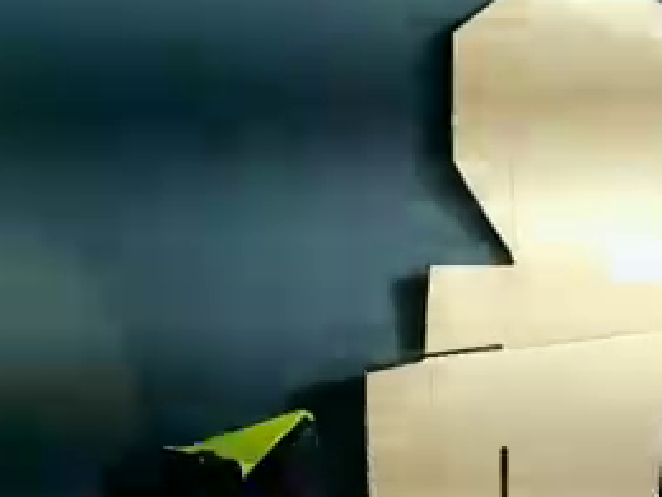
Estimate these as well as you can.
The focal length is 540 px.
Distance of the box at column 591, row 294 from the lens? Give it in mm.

248 millimetres

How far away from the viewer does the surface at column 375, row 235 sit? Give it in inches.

8.4 inches

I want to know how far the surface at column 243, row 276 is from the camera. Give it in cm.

19.4 centimetres

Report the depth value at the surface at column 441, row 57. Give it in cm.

22.9 centimetres

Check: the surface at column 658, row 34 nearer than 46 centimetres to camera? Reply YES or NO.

YES

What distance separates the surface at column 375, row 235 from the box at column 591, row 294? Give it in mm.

122 millimetres

